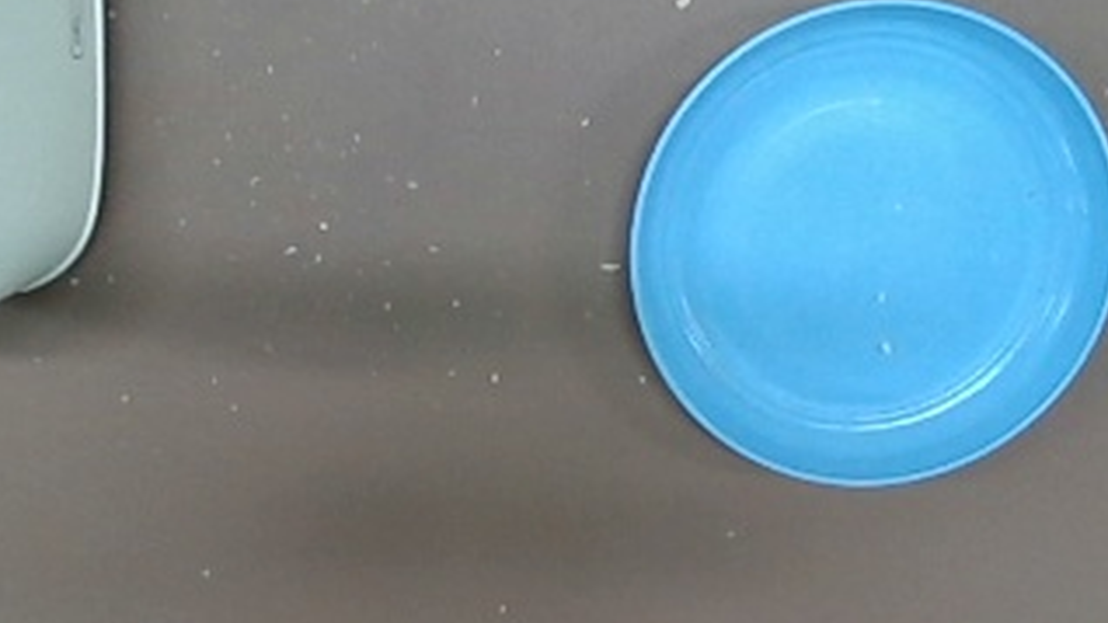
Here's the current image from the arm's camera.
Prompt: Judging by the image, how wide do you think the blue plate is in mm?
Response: 197

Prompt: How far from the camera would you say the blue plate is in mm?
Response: 551

